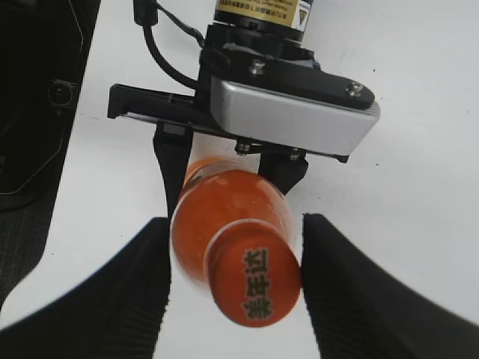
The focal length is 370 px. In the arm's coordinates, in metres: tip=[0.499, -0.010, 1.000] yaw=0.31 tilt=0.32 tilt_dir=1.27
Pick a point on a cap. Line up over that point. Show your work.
Cap: at (254, 284)
Going straight down, the gripper lands at: (237, 243)
Gap right in the picture ~ 0.004 m
Gap up in the picture ~ -0.012 m
Picture right, in the arm's axes = (cos(yaw), sin(yaw)) = (cos(0.31), sin(0.31)) = (0.952, 0.305)
Picture up, in the arm's axes = (-sin(yaw), cos(yaw)) = (-0.305, 0.952)
Move = gap right * picture right + gap up * picture up = 0.004 * (0.952, 0.305) + (-0.012) * (-0.305, 0.952) = (0.007, -0.010) m
New position = tip + move = (0.499, -0.010) + (0.007, -0.010) = (0.506, -0.020) m
Length of the move = sqrt(0.007**2 + (-0.010)**2) = 0.012 m
Lined up to begin with (within 0.02 m)? 0.012 < 0.02, so yes
